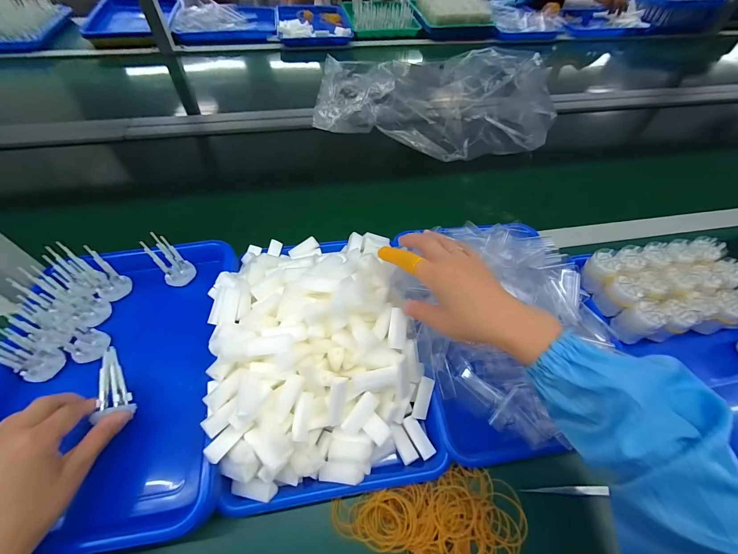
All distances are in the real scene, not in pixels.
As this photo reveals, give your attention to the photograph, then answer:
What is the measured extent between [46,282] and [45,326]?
0.054 metres

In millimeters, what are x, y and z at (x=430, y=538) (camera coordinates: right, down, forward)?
(59, 251, 307)

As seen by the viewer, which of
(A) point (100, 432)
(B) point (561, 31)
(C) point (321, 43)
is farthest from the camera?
(B) point (561, 31)

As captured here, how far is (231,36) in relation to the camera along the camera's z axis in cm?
108.9

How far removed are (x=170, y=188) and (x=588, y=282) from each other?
58.70 inches

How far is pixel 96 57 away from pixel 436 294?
1.461 m

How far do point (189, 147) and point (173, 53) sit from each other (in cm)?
32.2

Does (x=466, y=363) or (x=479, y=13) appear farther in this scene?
(x=479, y=13)

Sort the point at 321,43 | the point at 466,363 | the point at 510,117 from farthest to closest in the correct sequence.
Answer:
the point at 321,43
the point at 510,117
the point at 466,363

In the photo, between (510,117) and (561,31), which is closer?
(510,117)

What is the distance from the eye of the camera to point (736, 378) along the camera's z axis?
0.465 m

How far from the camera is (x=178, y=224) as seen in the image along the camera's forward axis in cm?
72.4

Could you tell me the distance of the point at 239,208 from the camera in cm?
81.6

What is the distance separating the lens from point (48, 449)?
10.09 inches

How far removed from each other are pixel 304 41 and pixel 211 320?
3.743ft

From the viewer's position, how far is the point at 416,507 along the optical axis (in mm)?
323

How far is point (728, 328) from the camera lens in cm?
46.3

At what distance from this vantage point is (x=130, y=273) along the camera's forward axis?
0.439m

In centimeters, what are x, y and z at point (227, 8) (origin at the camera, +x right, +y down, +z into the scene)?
(-52.7, -100.4, 119.4)

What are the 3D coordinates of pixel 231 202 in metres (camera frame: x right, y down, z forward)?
(-0.349, -0.189, 0.810)

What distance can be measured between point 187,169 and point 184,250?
1100mm

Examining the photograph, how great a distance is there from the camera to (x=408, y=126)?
752 mm

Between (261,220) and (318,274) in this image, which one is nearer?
(318,274)
